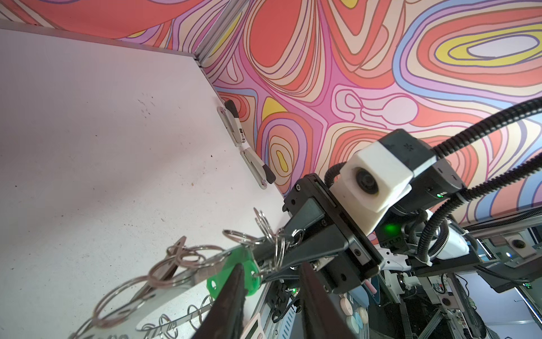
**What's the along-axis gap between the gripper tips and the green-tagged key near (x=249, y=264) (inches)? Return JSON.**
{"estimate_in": 0.5}

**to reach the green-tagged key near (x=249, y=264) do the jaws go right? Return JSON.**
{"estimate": false}

